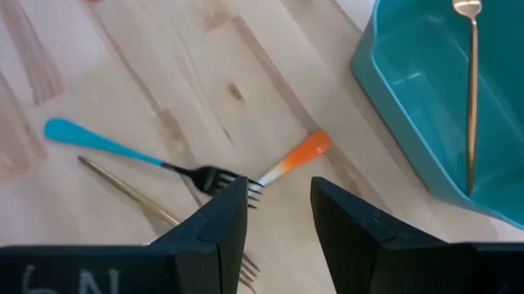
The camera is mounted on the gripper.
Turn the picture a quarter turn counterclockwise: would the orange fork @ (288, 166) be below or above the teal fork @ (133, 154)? above
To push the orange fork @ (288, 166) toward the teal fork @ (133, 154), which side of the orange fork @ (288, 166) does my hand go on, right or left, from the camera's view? right
